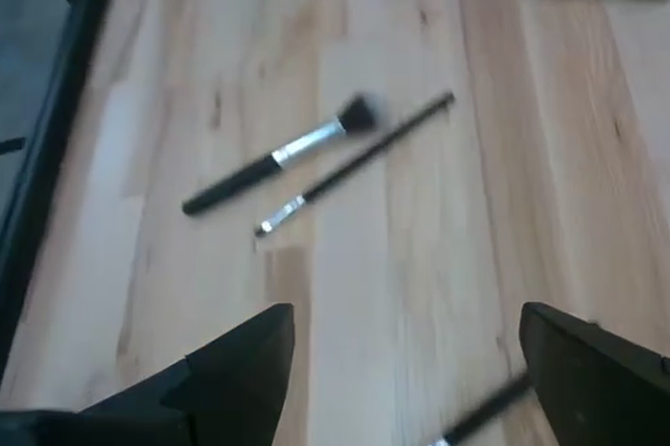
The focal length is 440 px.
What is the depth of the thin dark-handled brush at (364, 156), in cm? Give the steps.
True size ≈ 14.2 cm
Edges: (255, 234), (452, 94)
Apparent size = √((452 − 255)² + (234 − 94)²) = 242 px
Depth = focal length × true size ÷ apparent size = 440 × 14.2 ÷ 242 = 25.8 cm
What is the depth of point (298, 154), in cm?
26.8
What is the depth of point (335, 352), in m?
0.223
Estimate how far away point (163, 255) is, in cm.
28.0
